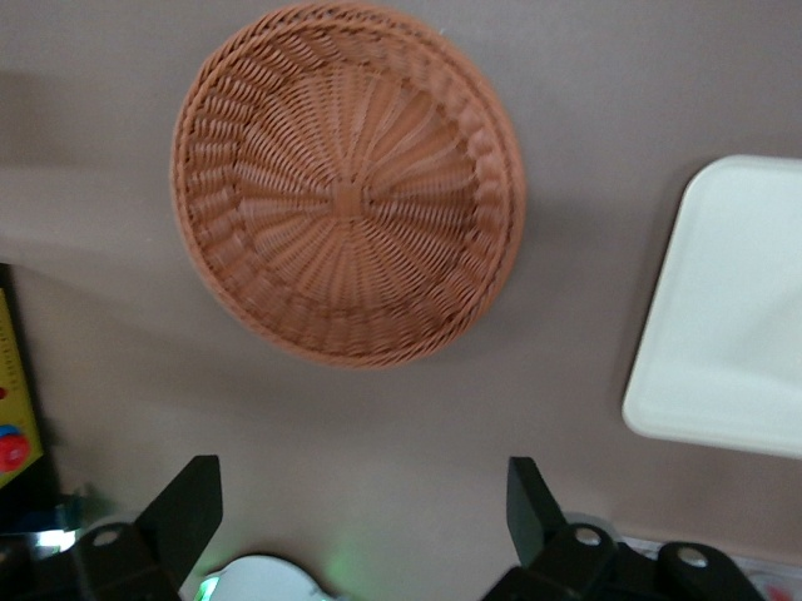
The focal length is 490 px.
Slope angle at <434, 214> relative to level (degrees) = 0
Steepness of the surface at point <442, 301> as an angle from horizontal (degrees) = 60
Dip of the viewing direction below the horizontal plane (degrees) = 66
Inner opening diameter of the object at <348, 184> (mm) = 274
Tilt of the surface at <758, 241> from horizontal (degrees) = 0
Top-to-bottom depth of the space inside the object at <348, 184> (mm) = 45
